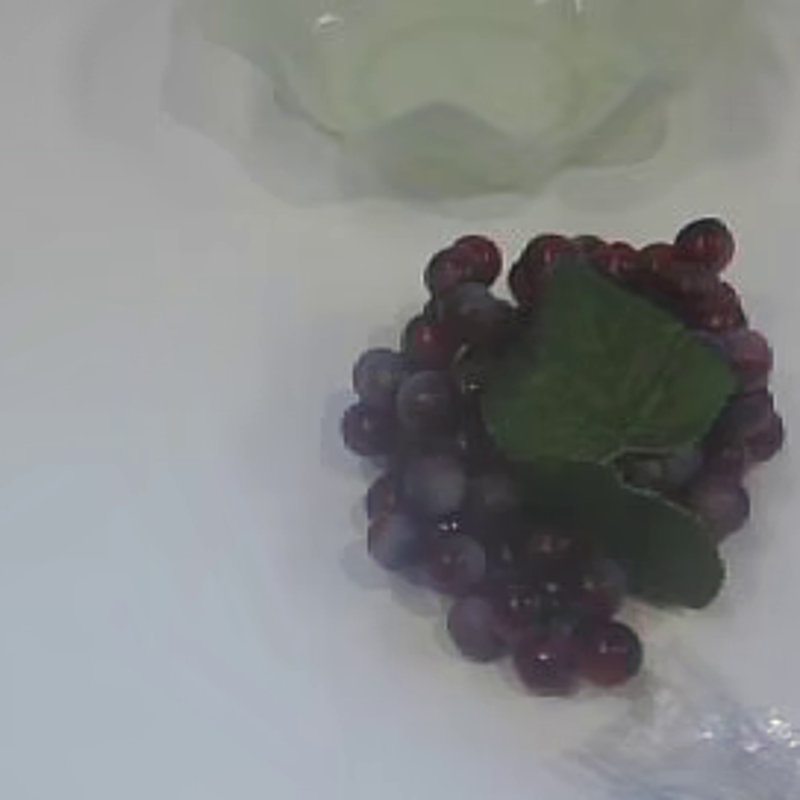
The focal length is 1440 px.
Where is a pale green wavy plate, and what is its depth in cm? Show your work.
Pixel: (475, 33)
Opposite edges: (227, 50), (713, 50)
Span in the image = 713 - 227 = 486 px
Physical span ≈ 18.9 cm
Depth = focal length · physical span / span in the image = 1440 · 18.9 / 486 = 56.0 cm
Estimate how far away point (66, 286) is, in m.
0.528
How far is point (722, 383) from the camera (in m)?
0.398
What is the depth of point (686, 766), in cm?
40.0
